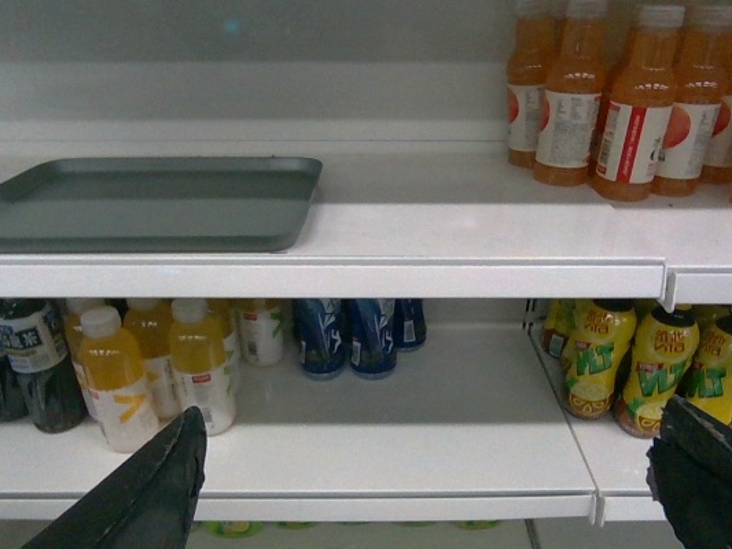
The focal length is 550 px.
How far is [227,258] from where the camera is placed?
0.483 m

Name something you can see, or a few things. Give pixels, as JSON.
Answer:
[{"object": "tray", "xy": [135, 202]}]

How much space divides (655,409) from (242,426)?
526mm

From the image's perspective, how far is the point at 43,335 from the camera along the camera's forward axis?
25.83 inches

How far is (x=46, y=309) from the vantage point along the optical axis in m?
0.660

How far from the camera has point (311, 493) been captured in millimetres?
621

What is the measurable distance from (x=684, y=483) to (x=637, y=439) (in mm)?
696

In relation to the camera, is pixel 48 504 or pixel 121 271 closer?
pixel 121 271

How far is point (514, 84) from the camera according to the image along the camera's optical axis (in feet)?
2.221

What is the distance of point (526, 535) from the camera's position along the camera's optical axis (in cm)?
85.5

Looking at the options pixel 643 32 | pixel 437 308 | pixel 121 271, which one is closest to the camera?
pixel 121 271

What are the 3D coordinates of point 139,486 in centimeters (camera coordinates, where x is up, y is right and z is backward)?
(-3.0, -3.2, -7.6)

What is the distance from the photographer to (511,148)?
72.0cm

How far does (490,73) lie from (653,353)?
0.413 meters

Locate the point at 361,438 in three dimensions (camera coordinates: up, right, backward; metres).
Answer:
(-0.211, -0.006, -0.697)

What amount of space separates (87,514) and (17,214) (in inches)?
23.87

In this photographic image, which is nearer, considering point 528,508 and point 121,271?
point 121,271

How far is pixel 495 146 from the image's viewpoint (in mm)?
777
